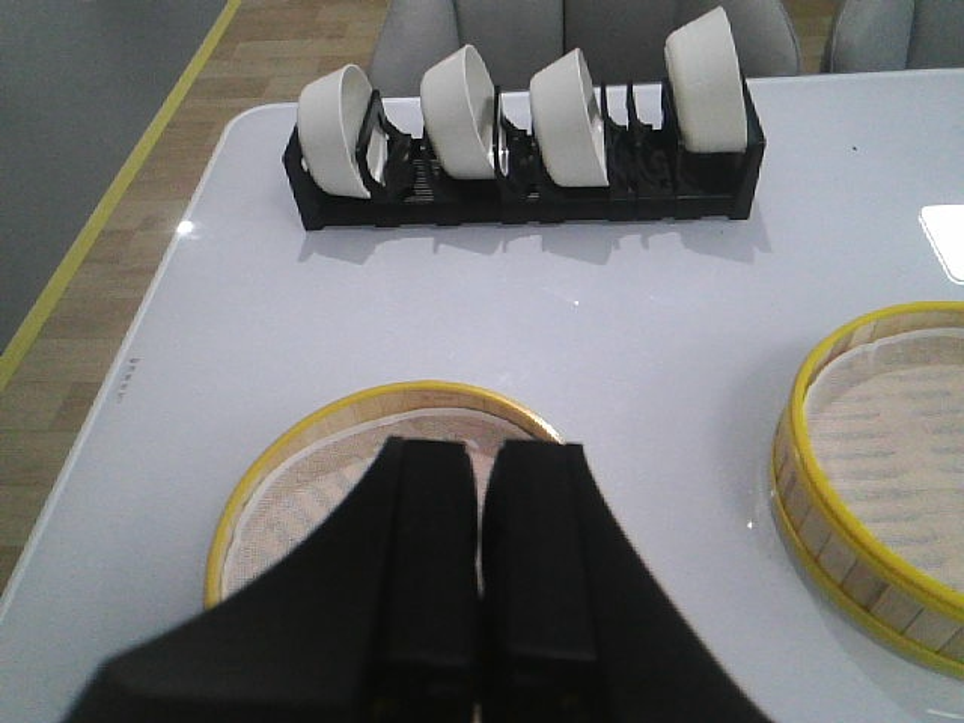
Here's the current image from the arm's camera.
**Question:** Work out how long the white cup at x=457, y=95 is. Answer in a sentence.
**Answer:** In the real world, the longest dimension of the white cup at x=457, y=95 is about 10.7 cm.

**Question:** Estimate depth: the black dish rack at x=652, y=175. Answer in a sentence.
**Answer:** From where the picture was taken, the black dish rack at x=652, y=175 is about 66.7 cm away.

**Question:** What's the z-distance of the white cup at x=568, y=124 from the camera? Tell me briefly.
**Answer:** The depth of the white cup at x=568, y=124 is 60.1 cm.

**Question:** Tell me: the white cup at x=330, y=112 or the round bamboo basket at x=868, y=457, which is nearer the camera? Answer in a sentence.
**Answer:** Out of the white cup at x=330, y=112 and the round bamboo basket at x=868, y=457, closest to the camera is the round bamboo basket.

